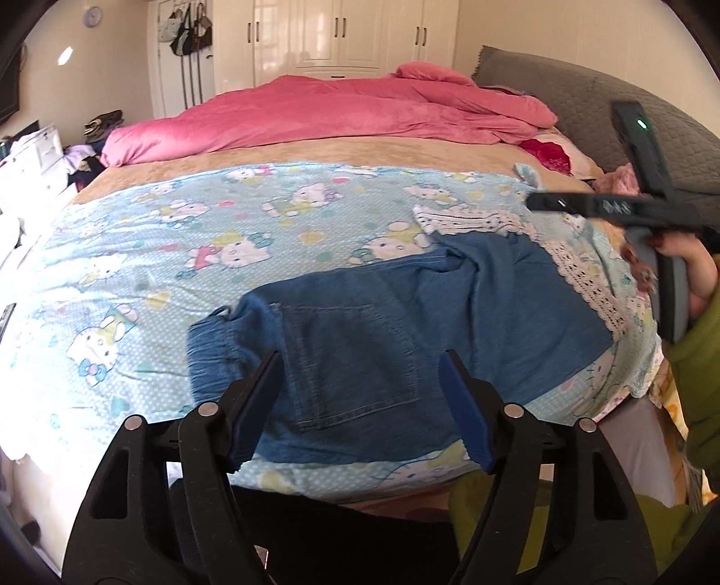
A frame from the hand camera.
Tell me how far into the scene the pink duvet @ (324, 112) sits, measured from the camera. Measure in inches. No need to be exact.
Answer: About 28in
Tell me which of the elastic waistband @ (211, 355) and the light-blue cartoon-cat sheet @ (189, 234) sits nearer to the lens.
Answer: The elastic waistband
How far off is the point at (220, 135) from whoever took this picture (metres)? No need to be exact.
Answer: About 0.63m
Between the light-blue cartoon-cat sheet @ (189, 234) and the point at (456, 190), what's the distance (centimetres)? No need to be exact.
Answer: About 50cm
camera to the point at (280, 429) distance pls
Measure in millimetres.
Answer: About 160mm
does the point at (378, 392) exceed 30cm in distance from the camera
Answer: Nope
